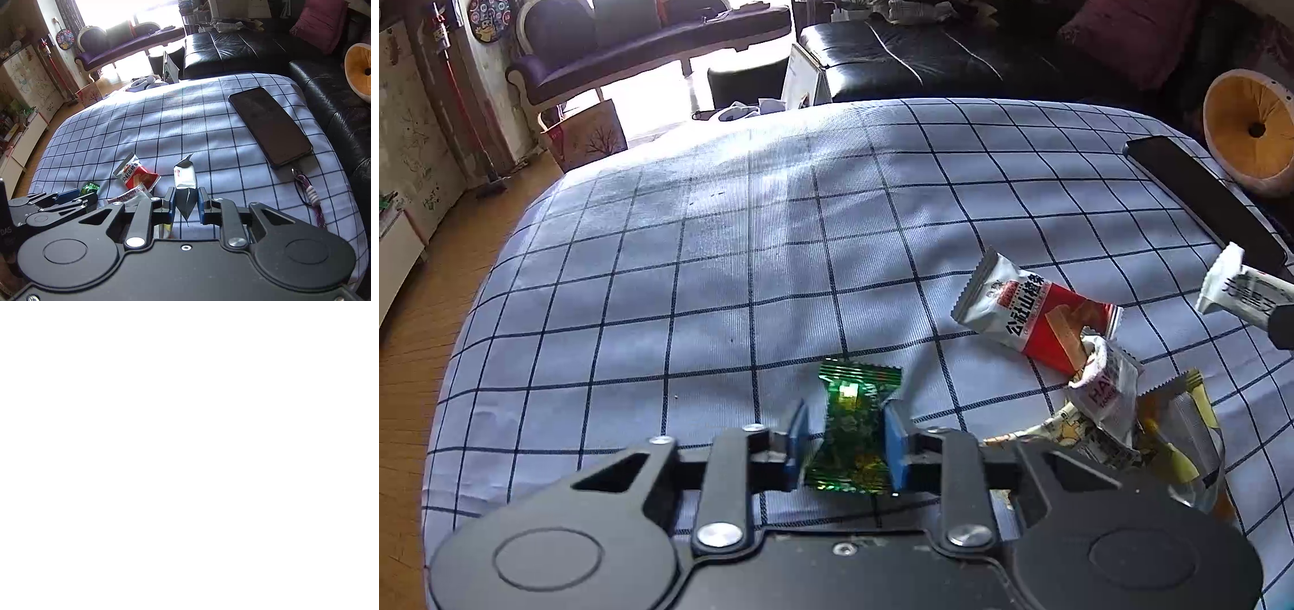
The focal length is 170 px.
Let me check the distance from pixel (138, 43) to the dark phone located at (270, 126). 240.7 cm
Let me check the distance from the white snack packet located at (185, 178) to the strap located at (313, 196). 16.3 cm
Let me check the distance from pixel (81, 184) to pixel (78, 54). 278.8 cm
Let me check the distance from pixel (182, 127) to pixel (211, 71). 87.9 cm
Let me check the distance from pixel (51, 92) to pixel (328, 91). 317.0 cm
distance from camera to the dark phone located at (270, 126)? 24.3 cm
